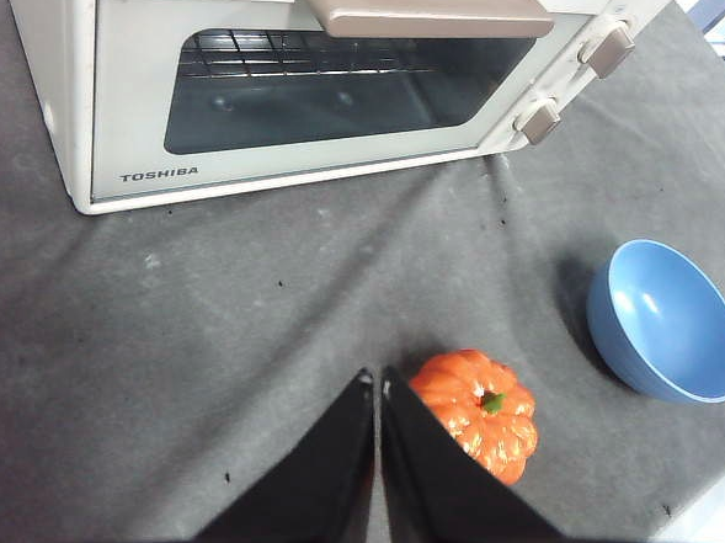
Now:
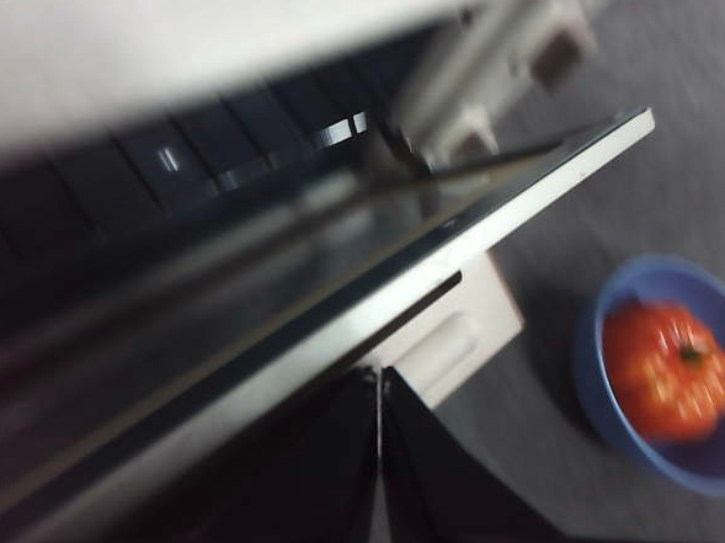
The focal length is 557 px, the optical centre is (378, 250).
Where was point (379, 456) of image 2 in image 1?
on the gripper
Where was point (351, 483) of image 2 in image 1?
on the gripper
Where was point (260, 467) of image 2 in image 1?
on the gripper
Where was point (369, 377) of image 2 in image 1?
on the gripper
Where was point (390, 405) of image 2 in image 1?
on the gripper
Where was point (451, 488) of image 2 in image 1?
on the gripper
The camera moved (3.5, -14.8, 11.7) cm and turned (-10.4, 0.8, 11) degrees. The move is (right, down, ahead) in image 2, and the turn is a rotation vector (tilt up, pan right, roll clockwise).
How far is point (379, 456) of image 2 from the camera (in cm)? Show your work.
Same point in image 1: it moves with the camera, so can't triangulate
Depth ≈ 10.5 cm
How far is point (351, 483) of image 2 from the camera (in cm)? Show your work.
Same point in image 1: it moves with the camera, so can't triangulate
Depth ≈ 7.9 cm
